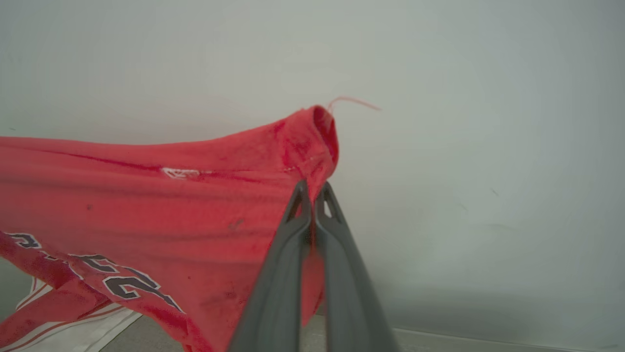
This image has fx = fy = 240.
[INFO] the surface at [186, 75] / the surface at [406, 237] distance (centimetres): 31
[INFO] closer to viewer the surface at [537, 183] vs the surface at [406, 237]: surface at [537, 183]
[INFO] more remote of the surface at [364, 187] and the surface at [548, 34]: surface at [364, 187]
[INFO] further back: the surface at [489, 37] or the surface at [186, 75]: surface at [186, 75]
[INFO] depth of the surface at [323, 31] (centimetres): 19
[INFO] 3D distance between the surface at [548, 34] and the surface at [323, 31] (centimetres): 17
